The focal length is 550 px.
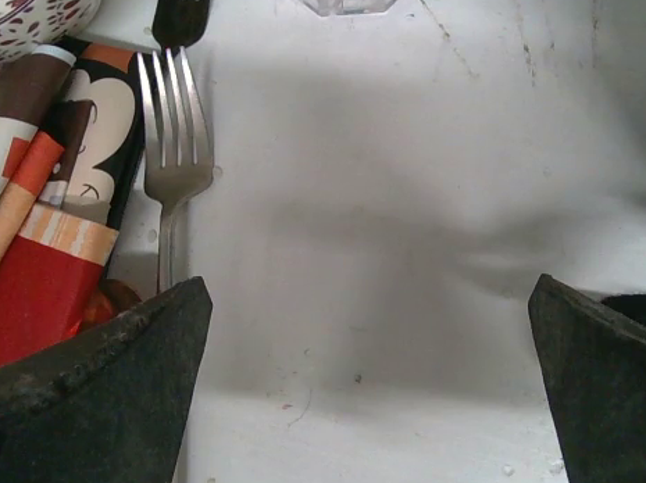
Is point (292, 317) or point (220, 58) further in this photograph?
point (220, 58)

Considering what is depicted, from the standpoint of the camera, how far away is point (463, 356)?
177 mm

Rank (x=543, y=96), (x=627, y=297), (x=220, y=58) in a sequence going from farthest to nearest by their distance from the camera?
(x=220, y=58), (x=543, y=96), (x=627, y=297)

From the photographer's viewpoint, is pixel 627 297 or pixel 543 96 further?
pixel 543 96

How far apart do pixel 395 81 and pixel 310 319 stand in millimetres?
95

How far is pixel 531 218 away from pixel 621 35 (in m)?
0.080

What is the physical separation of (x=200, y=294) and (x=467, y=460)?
0.097 metres

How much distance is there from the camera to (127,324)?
10.8 centimetres

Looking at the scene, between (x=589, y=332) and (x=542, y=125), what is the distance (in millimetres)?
104

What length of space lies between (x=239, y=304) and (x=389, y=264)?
5.4 cm

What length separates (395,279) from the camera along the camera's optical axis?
0.186m

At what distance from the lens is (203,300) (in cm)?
14.7

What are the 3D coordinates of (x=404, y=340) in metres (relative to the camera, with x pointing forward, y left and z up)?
(0.181, -0.027, -0.033)

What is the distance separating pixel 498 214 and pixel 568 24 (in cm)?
8.1

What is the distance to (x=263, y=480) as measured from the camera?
177mm

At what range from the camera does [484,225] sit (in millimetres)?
186

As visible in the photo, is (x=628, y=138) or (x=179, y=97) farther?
(x=179, y=97)

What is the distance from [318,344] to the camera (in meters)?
0.185

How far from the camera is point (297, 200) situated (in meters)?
0.199

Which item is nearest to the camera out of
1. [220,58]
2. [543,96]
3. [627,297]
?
[627,297]

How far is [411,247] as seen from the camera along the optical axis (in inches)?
7.41

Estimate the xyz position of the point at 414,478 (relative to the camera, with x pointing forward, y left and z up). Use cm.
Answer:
(17.0, -2.9, -7.3)

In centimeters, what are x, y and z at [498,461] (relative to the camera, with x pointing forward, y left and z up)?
(16.7, -5.4, -6.8)
